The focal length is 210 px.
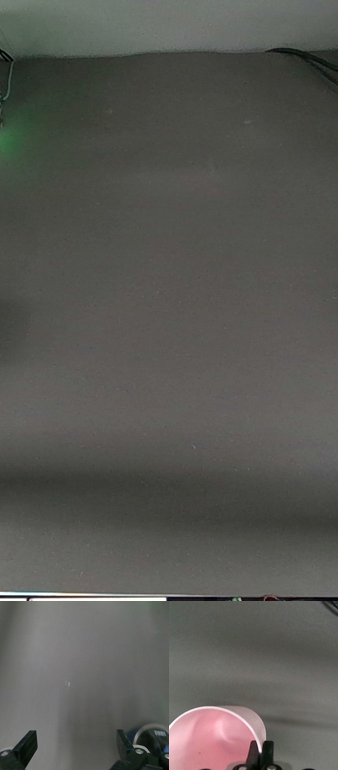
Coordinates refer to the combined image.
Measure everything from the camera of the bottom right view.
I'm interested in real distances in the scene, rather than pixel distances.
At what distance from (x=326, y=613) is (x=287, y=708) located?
13.3 cm

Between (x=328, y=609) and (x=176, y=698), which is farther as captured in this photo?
(x=176, y=698)

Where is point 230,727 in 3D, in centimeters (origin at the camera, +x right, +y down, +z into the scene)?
(-2.4, 4.4, 22.5)

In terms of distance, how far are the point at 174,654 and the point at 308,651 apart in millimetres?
177

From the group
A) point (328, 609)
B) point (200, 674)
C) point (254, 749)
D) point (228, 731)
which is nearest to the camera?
point (254, 749)

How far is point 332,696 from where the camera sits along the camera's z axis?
270 millimetres

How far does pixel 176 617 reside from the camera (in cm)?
28.3

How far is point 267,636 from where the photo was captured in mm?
272

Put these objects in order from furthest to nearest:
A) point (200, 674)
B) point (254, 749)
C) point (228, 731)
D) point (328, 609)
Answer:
1. point (200, 674)
2. point (328, 609)
3. point (228, 731)
4. point (254, 749)

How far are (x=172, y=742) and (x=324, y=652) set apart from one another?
0.667ft

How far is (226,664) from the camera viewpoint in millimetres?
282

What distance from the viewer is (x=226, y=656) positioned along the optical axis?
281 mm

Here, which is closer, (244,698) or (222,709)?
(222,709)

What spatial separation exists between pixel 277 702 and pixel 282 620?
4.20 inches

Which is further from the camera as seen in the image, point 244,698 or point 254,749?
point 244,698

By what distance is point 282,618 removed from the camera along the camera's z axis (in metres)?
0.268

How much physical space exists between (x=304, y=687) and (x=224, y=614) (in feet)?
0.465

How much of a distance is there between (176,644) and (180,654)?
0.048 feet

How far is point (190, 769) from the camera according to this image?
173 mm

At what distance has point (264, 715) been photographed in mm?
283

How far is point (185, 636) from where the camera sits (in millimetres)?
284

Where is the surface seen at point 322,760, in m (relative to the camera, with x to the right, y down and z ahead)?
(0.094, 0.103, 0.280)

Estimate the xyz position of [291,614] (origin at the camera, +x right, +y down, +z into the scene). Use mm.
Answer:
(49, -91, 266)
